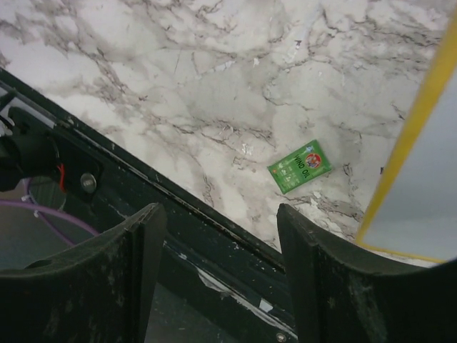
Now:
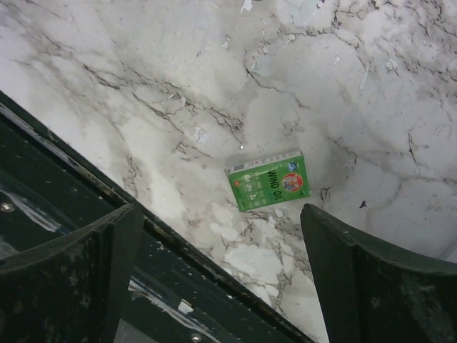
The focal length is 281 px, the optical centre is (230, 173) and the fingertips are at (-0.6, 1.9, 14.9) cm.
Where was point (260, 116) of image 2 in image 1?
[282, 125]
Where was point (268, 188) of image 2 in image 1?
[297, 169]
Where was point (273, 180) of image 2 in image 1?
[299, 162]
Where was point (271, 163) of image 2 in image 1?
[295, 151]
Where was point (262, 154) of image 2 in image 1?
[291, 150]
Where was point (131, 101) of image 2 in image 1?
[201, 138]
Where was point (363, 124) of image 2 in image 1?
[355, 109]
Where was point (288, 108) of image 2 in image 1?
[298, 113]
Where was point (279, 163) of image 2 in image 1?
[300, 149]
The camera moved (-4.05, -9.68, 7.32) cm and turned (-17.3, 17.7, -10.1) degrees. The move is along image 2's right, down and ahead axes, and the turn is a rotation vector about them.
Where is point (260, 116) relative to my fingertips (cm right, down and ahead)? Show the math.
Same point in image 1: (282, 125)
Lens distortion: small
Corrected for the turn = (282, 125) rotated by (17.3, -17.7, 10.1) degrees = (211, 34)
Shift in y = 34 − 116 = -82 px
Pixels from centre = 34 − 173 = -139 px
Depth = (focal length × move down − pixels from centre × move ahead) / shift = (281 × (-9.68) − (-139) × 7.32) / (-82) = (-2720.08 − (-1017.48)) / (-82) = -1702.6 / (-82) = 20.8 cm
Right of the camera = (x − centre x) × depth / focal length = (260 − 230) × 20.8 / 281 = 2.2 cm
Down from the camera = (y − centre y) × depth / focal length = (116 − 173) × 20.8 / 281 = -4.2 cm
Offset = (right, down, depth) − fingertips = (2.2, -4.2, 20.8) − (-0.6, 1.9, 14.9) = (2.8, -6.1, 5.9) cm
Between the fingers? no
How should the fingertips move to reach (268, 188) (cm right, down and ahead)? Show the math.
Same point in image 1: (297, 169)
Lens distortion: small
Corrected for the turn = (297, 169) rotated by (17.3, -17.7, 10.1) degrees = (217, 87)
Shift in y = 87 − 188 = -101 px
Pixels from centre = 87 − 173 = -86 px
Depth = (focal length × move down − pixels from centre × move ahead) / shift = (281 × (-9.68) − (-86) × 7.32) / (-101) = (-2720.08 − (-629.52)) / (-101) = -2090.56 / (-101) = 20.7 cm
Right of the camera = (x − centre x) × depth / focal length = (268 − 230) × 20.7 / 281 = 2.8 cm
Down from the camera = (y − centre y) × depth / focal length = (188 − 173) × 20.7 / 281 = 1.1 cm
Offset = (right, down, depth) − fingertips = (2.8, 1.1, 20.7) − (-0.6, 1.9, 14.9) = (3.4, -0.8, 5.8) cm
Between the fingers? no
